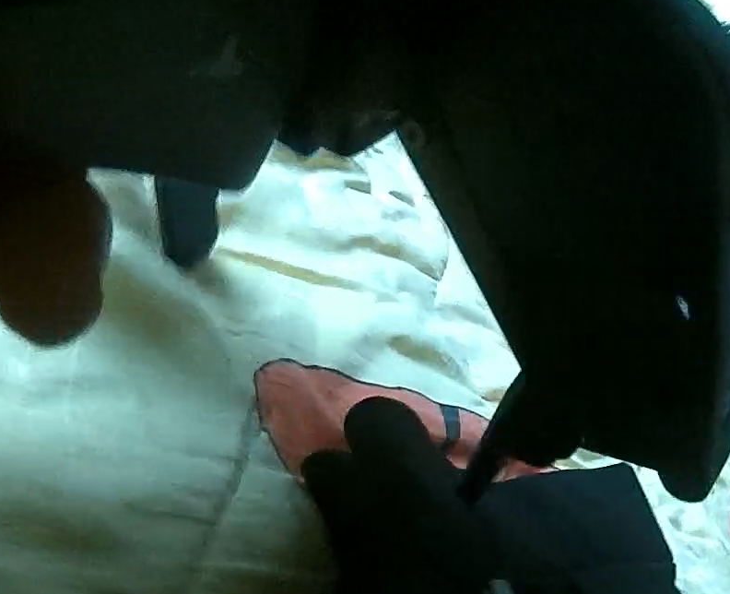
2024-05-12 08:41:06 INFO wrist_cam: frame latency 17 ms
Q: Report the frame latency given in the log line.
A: 17 ms
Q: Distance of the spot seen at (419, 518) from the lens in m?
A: Roughly 0.161 m from the viewpoint.
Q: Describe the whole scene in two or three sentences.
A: Dark, silhouetted shapes, probably parts of the gripper, cover much of the view. Beyond them is a pale, wrinkled fabric surface in bright light. A reddish-pink item with a dark edge and a dark stripe lies on the fabric, partly hidden by the dark shapes.
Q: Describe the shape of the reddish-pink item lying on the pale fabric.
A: Elongated with a rounded end
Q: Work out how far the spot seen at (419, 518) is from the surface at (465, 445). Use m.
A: About 0.073 m apart.
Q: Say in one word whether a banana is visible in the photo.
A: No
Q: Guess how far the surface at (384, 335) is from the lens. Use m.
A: 0.245 m, roughly.
